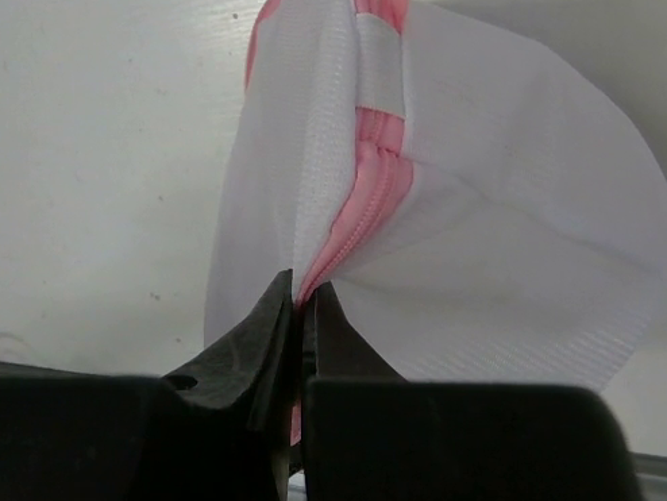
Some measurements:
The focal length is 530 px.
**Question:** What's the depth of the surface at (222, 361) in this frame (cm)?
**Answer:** 8.5

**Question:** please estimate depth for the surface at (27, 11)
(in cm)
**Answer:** 36.7

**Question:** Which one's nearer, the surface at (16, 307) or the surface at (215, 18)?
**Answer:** surface at (215, 18)

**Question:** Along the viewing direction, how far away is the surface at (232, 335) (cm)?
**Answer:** 9.7

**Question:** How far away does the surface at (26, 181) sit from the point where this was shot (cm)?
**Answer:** 42.4

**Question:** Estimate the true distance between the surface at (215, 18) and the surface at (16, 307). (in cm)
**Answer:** 33.6

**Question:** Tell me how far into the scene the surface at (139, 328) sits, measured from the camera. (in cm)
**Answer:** 43.9

